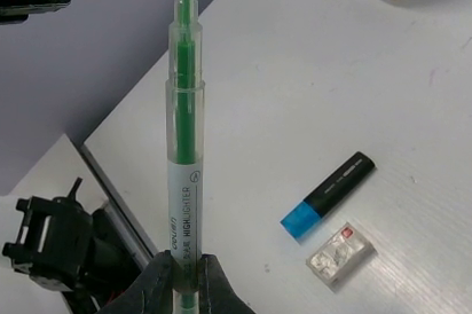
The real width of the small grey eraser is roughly 1.3 inches.
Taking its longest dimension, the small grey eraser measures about 2.1 inches.
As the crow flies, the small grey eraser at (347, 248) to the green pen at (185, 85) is 12.8 inches.
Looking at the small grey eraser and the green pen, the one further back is the small grey eraser.
